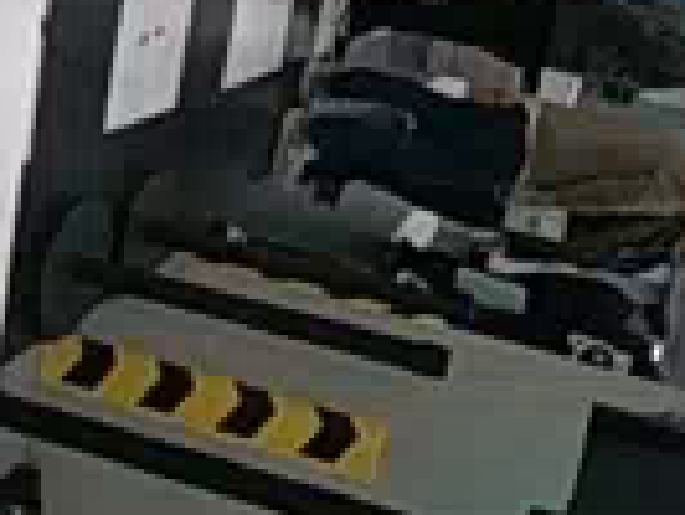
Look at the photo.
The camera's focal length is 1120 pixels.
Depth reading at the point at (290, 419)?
2.47 m from the camera.
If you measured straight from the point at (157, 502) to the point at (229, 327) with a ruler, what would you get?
That's roughly 0.42 m.
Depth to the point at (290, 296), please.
Maybe 3.12 m.
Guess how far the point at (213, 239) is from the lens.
Maybe 2.87 m.
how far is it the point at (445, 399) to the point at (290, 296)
It comes to 0.65 m.
